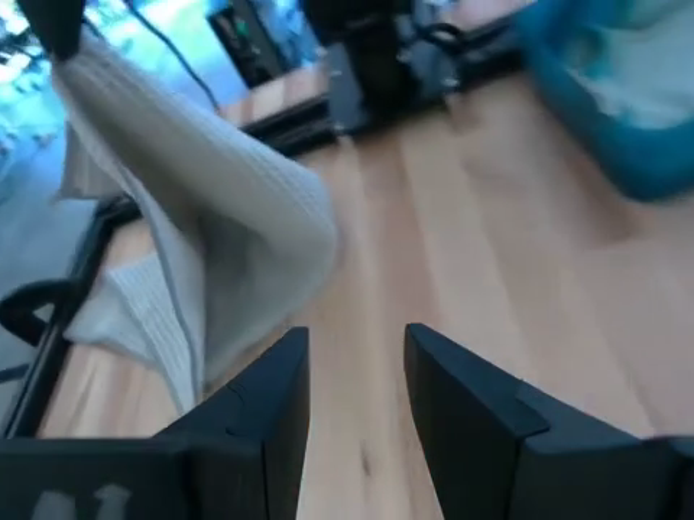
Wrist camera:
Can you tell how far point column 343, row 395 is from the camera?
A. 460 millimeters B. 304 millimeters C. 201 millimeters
B. 304 millimeters
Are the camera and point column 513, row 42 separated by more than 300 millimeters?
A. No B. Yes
B. Yes
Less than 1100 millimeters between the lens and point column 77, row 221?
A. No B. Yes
A. No
